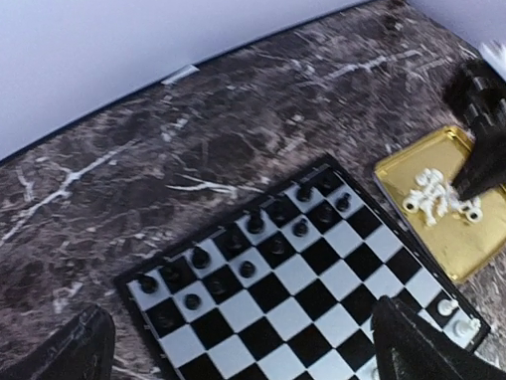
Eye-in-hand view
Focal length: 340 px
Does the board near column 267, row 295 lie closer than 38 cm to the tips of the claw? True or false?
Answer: True.
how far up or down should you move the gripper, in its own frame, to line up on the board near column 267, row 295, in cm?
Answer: It's 16.2 cm down.
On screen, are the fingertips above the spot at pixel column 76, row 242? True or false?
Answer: False.
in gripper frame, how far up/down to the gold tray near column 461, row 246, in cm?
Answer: It's 15.2 cm down in the gripper's frame.
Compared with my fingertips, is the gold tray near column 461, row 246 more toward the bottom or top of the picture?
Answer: The gold tray near column 461, row 246 is nearer the top of the picture than the fingertips.
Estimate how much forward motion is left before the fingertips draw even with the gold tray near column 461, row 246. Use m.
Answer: 0.186 m in the pointing direction.
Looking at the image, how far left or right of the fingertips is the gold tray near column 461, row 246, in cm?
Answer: From here, 25.7 cm right.
